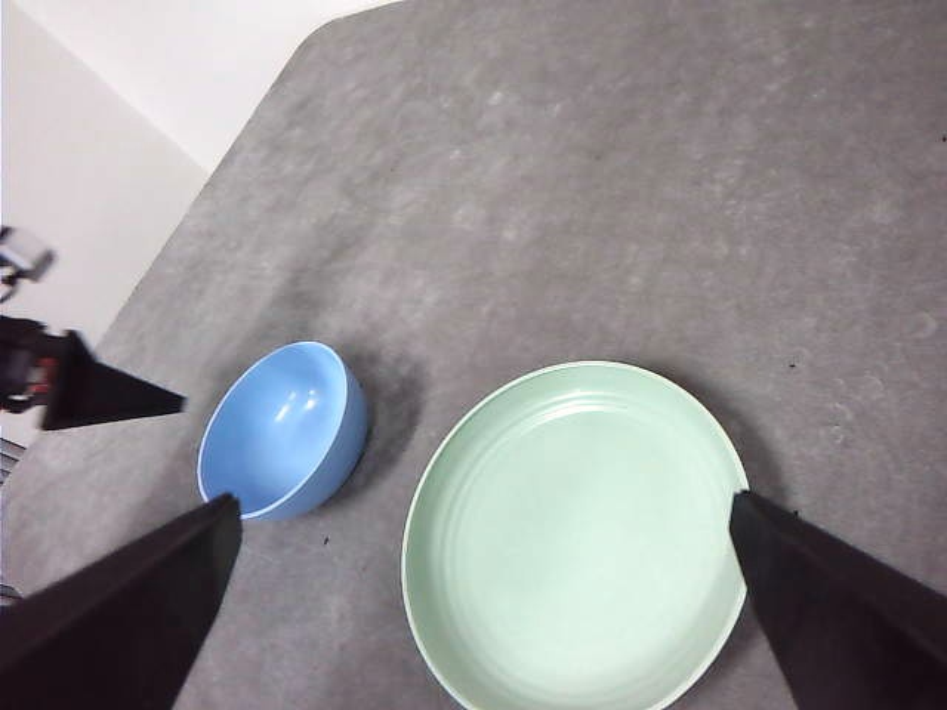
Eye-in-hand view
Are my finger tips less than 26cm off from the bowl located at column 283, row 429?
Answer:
no
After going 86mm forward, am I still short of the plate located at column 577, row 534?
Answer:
yes
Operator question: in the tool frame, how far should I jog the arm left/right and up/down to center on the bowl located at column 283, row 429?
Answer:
left 15.9cm; down 17.5cm
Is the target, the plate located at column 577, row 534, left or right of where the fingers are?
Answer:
right
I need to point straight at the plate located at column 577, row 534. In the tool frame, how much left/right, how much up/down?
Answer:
right 5.0cm; down 15.4cm
